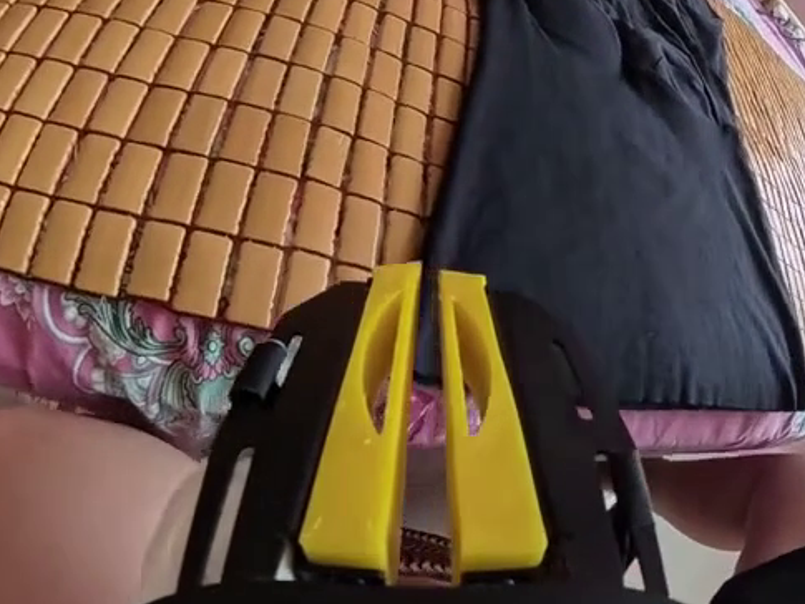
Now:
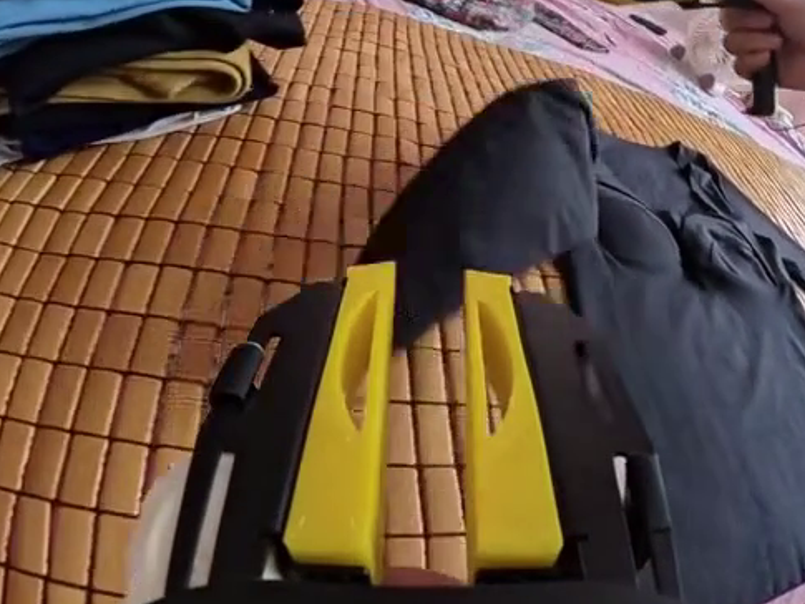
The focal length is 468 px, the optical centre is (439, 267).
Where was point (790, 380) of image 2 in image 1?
[714, 208]
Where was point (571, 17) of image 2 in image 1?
out of view
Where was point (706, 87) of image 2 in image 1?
out of view
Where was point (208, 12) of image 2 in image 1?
out of view
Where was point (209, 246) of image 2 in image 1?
out of view
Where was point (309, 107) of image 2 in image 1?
out of view
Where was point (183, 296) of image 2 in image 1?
out of view
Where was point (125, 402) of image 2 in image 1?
[33, 27]
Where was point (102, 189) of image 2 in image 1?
out of view
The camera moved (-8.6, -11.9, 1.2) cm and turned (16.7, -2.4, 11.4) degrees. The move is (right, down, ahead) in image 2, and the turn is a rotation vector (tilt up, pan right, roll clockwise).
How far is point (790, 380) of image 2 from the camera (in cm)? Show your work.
Same point in image 1: (714, 208)
Lens distortion: too large to triangulate
Estimated depth ~ 44.3 cm
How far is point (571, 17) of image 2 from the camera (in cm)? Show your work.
Same point in image 1: out of view, so can't triangulate
Estimated depth ~ 122.5 cm
